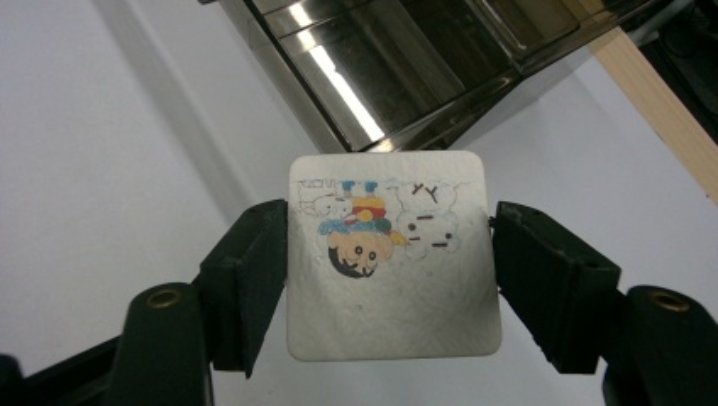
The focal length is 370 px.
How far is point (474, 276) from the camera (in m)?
0.091
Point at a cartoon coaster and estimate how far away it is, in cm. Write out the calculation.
Pixel: (392, 298)
Opposite edges: (289, 259), (492, 252)
Apparent size = √((492 − 289)² + (259 − 252)²) = 203 px
True size ≈ 5.1 cm
Depth = focal length × true size / apparent size = 370 × 5.1 / 203 = 9.3 cm
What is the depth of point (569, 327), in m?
0.068
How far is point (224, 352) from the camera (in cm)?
6.7
